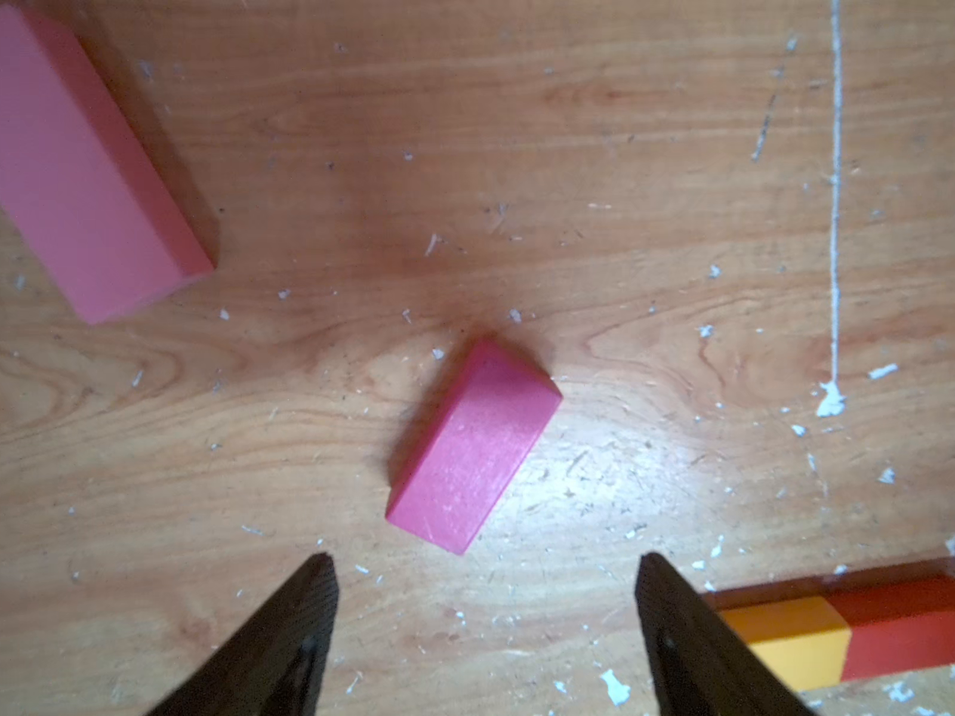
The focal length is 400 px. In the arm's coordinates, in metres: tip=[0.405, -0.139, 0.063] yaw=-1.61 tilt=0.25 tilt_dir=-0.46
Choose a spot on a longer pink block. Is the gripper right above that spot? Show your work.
Longer pink block: pixel (61, 161)
Where the gripper would land: (474, 495)
Offset right in the image ≈ -0.097 m
Offset up in the image ≈ 0.088 m
Image right, in the arm's axes = (cos(yaw), sin(yaw)) = (cos(-1.61), sin(-1.61)) = (-0.039, -0.999)
Image up, in the arm's axes = (-sin(yaw), cos(yaw)) = (0.999, -0.039)
Move = offset right · image right + offset up · image up = -0.097 · (-0.039, -0.999) + 0.088 · (0.999, -0.039) = (0.092, 0.093) m
Goal = tip + move = (0.405, -0.139) + (0.092, 0.093) = (0.497, -0.046) m
Length of the move = √(0.092² + 0.093²) = 0.131 m
Lined up (within 0.02 m)? 0.131 ≥ 0.02, so no
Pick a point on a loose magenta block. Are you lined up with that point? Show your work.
Loose magenta block: pixel (473, 446)
Where the gripper would land: (474, 495)
Offset right in the image ≈ 0.000 m
Offset up in the image ≈ 0.015 m
Image right, in the arm's axes = (cos(yaw), sin(yaw)) = (cos(-1.61), sin(-1.61)) = (-0.039, -0.999)
Image up, in the arm's axes = (-sin(yaw), cos(yaw)) = (0.999, -0.039)
Move = offset right · image right + offset up · image up = 0.000 · (-0.039, -0.999) + 0.015 · (0.999, -0.039) = (0.015, -0.001) m
Goal = tip + move = (0.405, -0.139) + (0.015, -0.001) = (0.420, -0.140) m
Length of the move = √(0.015² + (-0.001)²) = 0.015 m
Lined up (within 0.02 m)? 0.015 < 0.02, so yes
